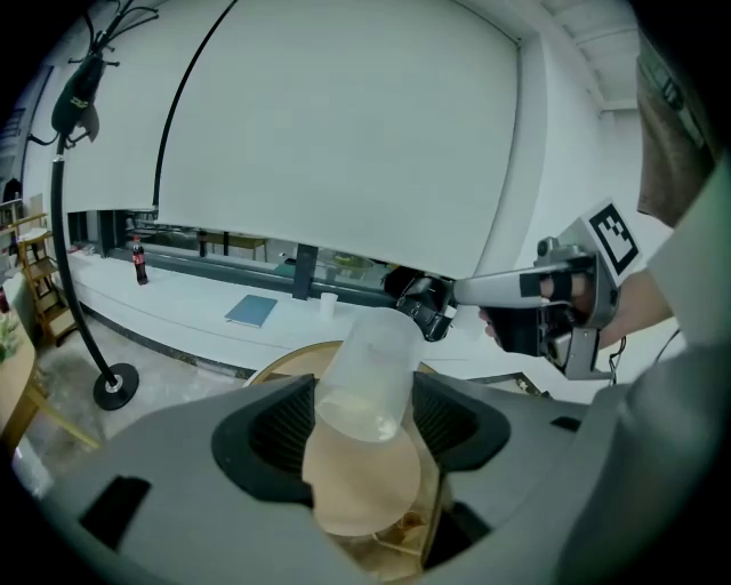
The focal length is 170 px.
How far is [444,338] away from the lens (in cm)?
85.4

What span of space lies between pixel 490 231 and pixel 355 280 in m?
0.882

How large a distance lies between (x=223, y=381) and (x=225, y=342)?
0.820ft

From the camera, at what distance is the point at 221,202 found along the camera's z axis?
1.805 ft

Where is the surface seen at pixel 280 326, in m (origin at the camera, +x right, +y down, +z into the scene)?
(-0.330, 0.132, 0.628)

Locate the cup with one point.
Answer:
(371,371)

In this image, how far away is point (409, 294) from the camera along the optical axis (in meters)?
0.869

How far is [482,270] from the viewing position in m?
0.863

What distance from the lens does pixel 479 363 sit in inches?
34.91

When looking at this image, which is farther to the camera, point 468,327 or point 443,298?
point 468,327

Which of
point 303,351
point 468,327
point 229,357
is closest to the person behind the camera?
point 303,351

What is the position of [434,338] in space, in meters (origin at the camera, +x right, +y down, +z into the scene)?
(0.337, 0.225, 0.787)

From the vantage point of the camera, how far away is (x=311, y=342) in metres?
0.604

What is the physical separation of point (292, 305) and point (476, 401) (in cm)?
81.8

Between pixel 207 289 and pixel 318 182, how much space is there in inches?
28.32

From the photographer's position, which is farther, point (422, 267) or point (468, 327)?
point (468, 327)

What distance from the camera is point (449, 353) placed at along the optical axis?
2.546 ft

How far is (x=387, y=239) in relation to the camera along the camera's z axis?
73.0 cm
